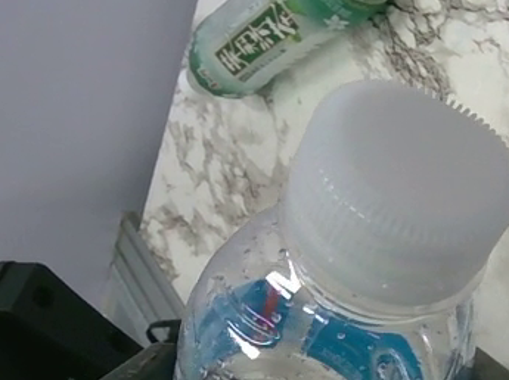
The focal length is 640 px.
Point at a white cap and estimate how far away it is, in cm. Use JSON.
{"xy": [403, 190], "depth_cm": 9.2}
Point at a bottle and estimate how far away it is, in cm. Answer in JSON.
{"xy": [325, 329], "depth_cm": 10.8}
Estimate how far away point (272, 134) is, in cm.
51.2
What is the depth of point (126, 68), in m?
0.660
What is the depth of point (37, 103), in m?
0.633
